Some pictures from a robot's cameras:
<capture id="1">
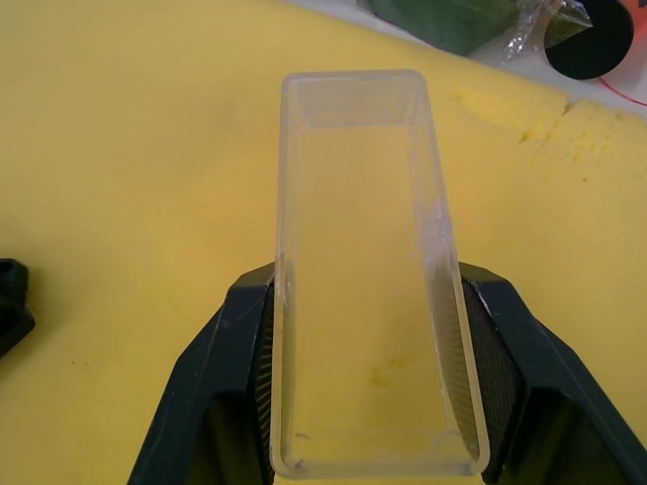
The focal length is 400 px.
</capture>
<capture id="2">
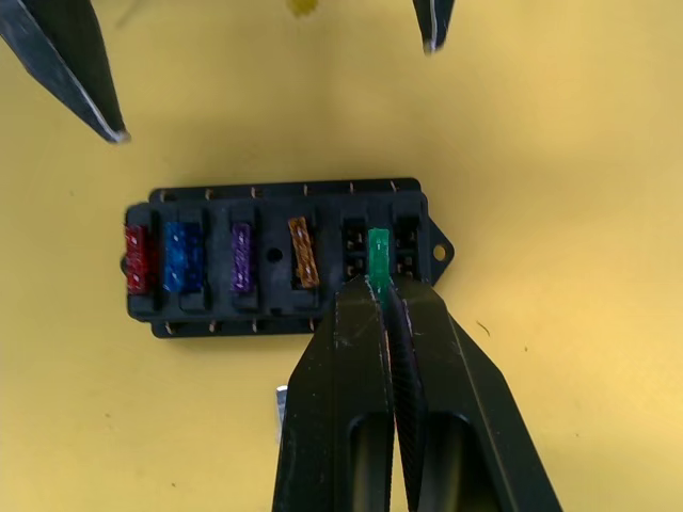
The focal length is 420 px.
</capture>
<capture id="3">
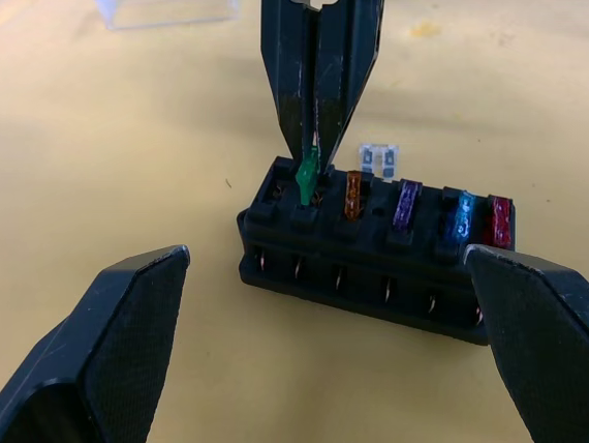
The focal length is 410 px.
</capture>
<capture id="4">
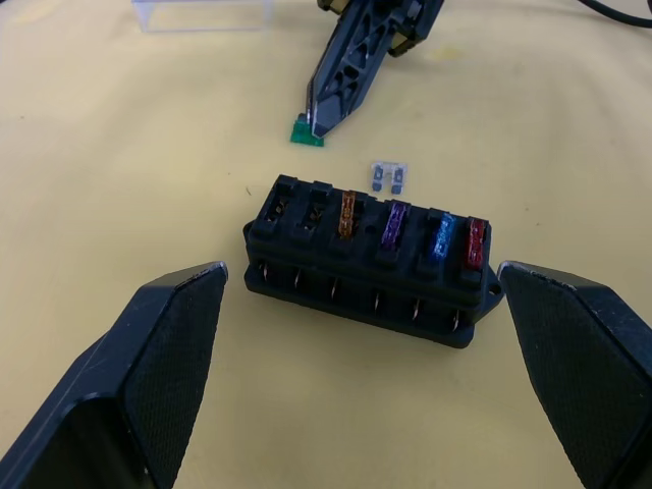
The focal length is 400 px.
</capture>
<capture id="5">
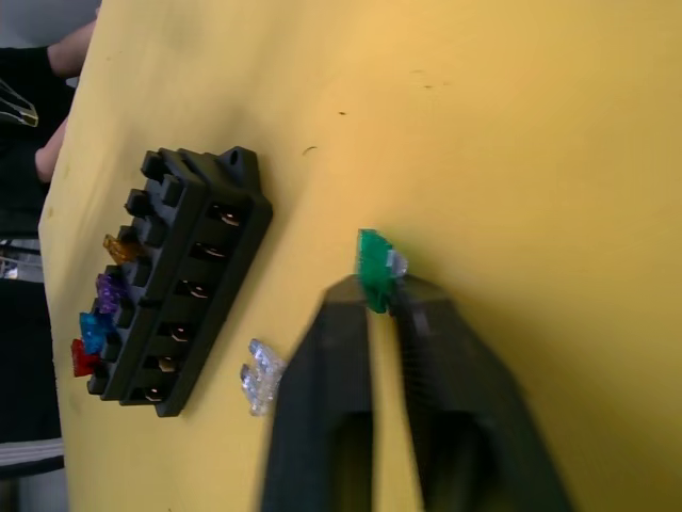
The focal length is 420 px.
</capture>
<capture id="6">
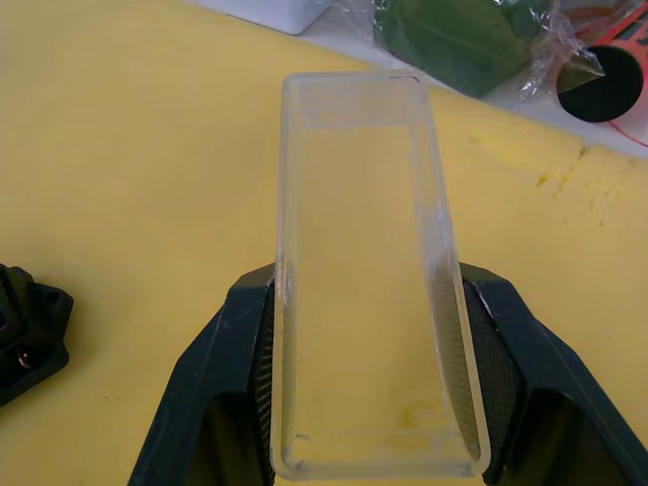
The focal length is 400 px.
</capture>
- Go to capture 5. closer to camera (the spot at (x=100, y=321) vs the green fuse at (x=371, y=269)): the green fuse at (x=371, y=269)
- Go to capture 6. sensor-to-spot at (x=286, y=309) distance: 8.0 cm
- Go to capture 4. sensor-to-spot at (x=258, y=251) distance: 14.9 cm
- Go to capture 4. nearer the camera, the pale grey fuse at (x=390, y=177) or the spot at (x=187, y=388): the spot at (x=187, y=388)
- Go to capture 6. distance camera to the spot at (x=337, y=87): 11.8 cm
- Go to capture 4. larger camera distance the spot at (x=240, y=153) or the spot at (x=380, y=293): the spot at (x=240, y=153)
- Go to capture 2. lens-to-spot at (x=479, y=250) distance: 14.2 cm
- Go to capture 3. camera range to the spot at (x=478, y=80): 23.3 cm
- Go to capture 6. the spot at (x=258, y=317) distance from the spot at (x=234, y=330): 0.5 cm
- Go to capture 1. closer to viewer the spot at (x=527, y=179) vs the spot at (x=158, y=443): the spot at (x=158, y=443)
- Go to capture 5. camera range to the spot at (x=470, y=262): 8.5 cm
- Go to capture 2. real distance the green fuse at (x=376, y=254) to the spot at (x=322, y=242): 3.0 cm
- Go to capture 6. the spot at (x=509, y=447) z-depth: 6.4 cm
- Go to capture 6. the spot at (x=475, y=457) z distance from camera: 6.7 cm
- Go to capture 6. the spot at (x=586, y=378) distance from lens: 6.1 cm
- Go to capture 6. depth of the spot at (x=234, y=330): 6.8 cm
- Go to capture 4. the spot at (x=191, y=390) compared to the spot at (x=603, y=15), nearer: the spot at (x=191, y=390)
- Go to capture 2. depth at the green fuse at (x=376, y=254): 10.4 cm
